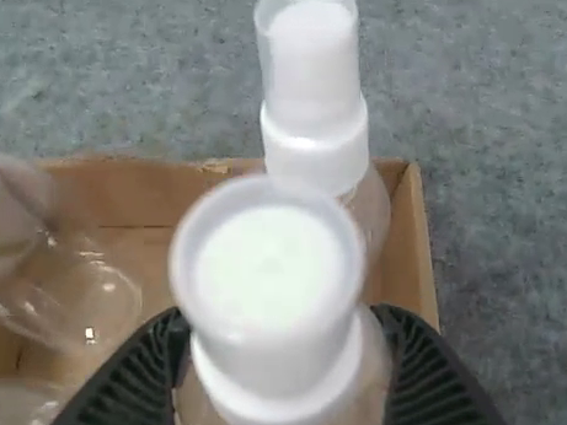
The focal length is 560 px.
What depth would a depth sensor at the camera report for the spot at (x=534, y=182)?
Answer: 27.5 cm, roughly.
What depth would a depth sensor at the camera report for the spot at (x=536, y=349)?
Answer: 23.8 cm, roughly.
What depth would a depth sensor at the camera report for the spot at (x=240, y=21)?
Answer: 35.0 cm, roughly.
What depth would a depth sensor at the camera report for the spot at (x=49, y=101)?
Answer: 32.2 cm, roughly.
What depth would a depth sensor at the camera report for the spot at (x=515, y=388)?
Answer: 23.2 cm, roughly.
